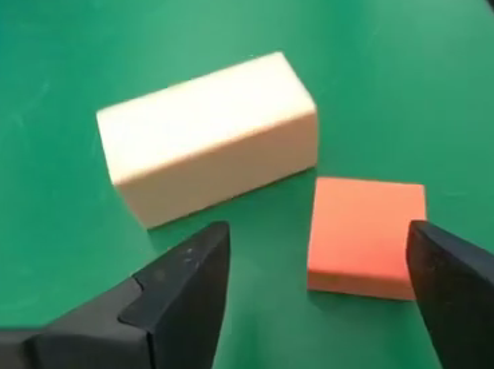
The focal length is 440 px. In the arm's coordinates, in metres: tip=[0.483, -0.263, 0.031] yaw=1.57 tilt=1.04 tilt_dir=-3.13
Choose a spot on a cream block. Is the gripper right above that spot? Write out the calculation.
Cream block: pixel (208, 135)
Going straight down, the gripper lands at: (317, 252)
Offset right in the picture ≈ -0.029 m
Offset up in the picture ≈ 0.030 m
Picture right, in the arm's axes = (cos(yaw), sin(yaw)) = (cos(1.57), sin(1.57)) = (0.001, 1.000)
Picture up, in the arm's axes = (-sin(yaw), cos(yaw)) = (-1.000, 0.001)
Move = offset right × picture right + offset up × picture up = -0.029 × (0.001, 1.000) + 0.030 × (-1.000, 0.001) = (-0.030, -0.029) m
New position = tip + move = (0.483, -0.263) + (-0.030, -0.029) = (0.453, -0.292) m
Distance to move = √((-0.030)² + (-0.029)²) = 0.042 m
Lined up (within 0.02 m)? 0.042 ≥ 0.02, so no
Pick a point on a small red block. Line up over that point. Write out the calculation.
Small red block: pixel (367, 238)
Going straight down, the gripper lands at: (317, 252)
Offset right in the picture ≈ 0.013 m
Offset up in the picture ≈ 0.003 m
Picture right, in the arm's axes = (cos(yaw), sin(yaw)) = (cos(1.57), sin(1.57)) = (0.001, 1.000)
Picture up, in the arm's axes = (-sin(yaw), cos(yaw)) = (-1.000, 0.001)
Move = offset right × picture right + offset up × picture up = 0.013 × (0.001, 1.000) + 0.003 × (-1.000, 0.001) = (-0.003, 0.013) m
New position = tip + move = (0.483, -0.263) + (-0.003, 0.013) = (0.480, -0.250) m
Distance to move = √((-0.003)² + 0.013²) = 0.013 m
Lined up before moving (within 0.02 m)? 0.013 < 0.02, so yes
